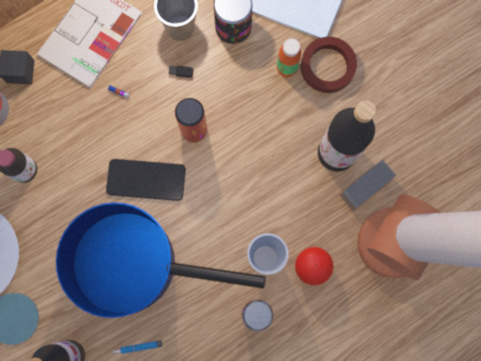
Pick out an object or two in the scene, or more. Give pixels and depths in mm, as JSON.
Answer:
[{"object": "can", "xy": [191, 119], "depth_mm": 1184}, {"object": "block", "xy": [16, 67], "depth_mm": 1286}]

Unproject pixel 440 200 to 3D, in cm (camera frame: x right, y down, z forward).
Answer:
(38.9, 3.9, 129.7)

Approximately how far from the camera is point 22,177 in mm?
1253

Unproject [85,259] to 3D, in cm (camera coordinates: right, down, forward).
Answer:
(-29.5, 14.9, 126.9)

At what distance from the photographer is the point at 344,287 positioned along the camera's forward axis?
4.155 feet

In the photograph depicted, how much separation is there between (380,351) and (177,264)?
16.48 inches

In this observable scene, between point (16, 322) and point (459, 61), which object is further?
point (459, 61)

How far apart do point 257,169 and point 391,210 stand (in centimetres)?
28.3

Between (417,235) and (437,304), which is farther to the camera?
(437,304)

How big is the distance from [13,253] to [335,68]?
0.723 meters

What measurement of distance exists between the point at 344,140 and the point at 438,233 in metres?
0.234

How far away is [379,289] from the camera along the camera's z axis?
126.6 centimetres

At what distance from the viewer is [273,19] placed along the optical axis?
4.421 ft

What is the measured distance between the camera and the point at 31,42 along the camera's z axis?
1349mm

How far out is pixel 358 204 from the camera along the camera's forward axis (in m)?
1.254

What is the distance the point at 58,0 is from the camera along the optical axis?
53.74 inches

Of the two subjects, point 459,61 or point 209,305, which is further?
point 459,61

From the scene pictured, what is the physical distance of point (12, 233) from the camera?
126.6 cm
